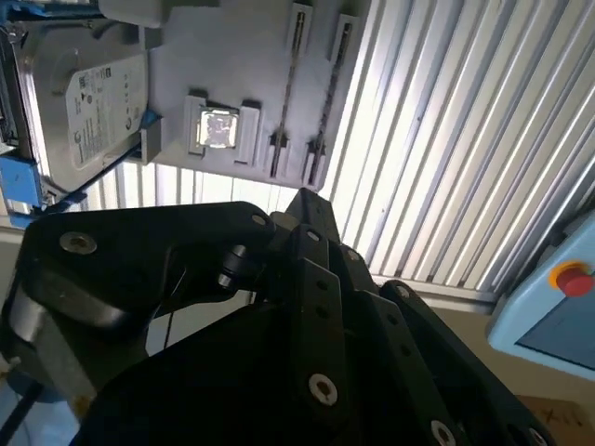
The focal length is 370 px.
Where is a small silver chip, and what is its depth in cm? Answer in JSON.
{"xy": [218, 130], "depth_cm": 32.9}
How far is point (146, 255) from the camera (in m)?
0.08
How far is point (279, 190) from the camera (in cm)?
37.7
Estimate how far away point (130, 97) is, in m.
0.28
